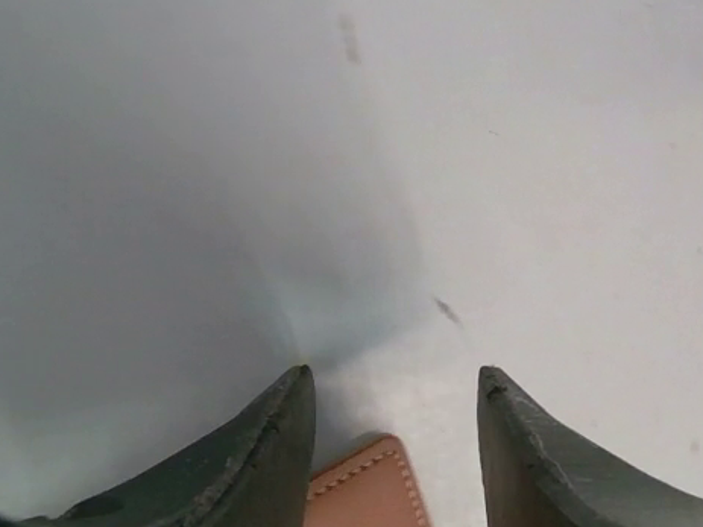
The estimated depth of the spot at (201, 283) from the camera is 5.6 inches.
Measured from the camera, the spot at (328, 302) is 6.1 inches away.
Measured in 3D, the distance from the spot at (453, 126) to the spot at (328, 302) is 2.1 inches.
